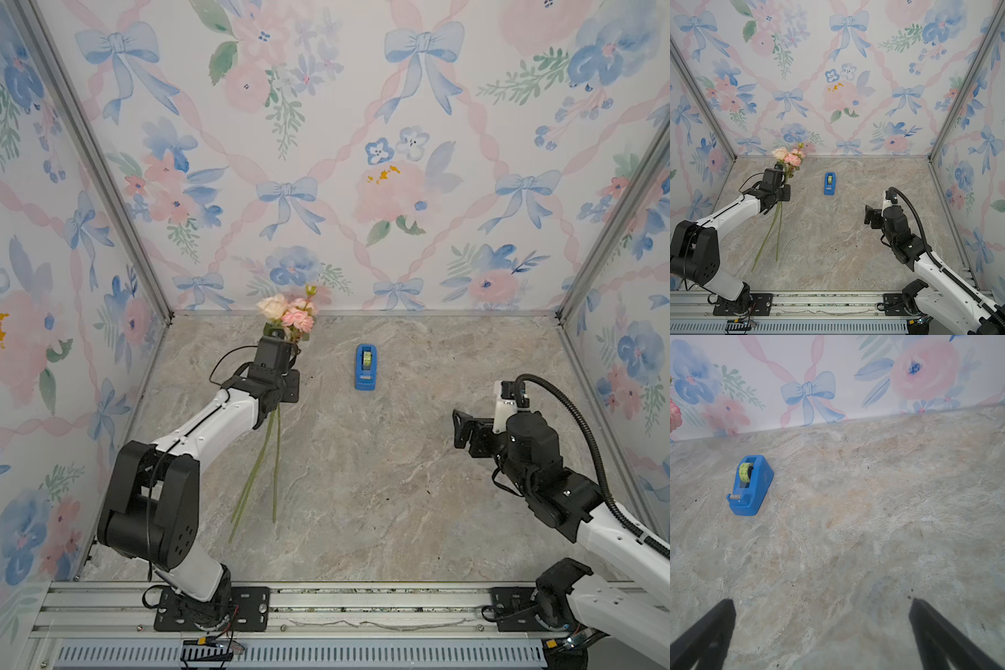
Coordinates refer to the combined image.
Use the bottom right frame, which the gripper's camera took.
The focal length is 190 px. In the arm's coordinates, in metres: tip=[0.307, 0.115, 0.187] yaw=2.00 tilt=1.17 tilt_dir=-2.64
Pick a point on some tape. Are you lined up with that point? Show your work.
Tape: pixel (745, 471)
Spot straight below the gripper: (851, 645)
Offset right in the picture ≈ -0.180 m
Offset up in the picture ≈ 0.255 m
Picture right, in the arm's axes = (cos(yaw), sin(yaw)) = (cos(2.00), sin(2.00)) = (-0.416, 0.909)
Picture up, in the arm's axes = (-sin(yaw), cos(yaw)) = (-0.909, -0.416)
Move = offset right × picture right + offset up × picture up = -0.180 × (-0.416, 0.909) + 0.255 × (-0.909, -0.416) = (-0.157, -0.270) m
New position = tip + move = (0.307, 0.115) + (-0.157, -0.270) = (0.150, -0.155) m
Distance to move = √((-0.157)² + (-0.270)²) = 0.312 m
Lined up (within 0.02 m)? 0.312 ≥ 0.02, so no
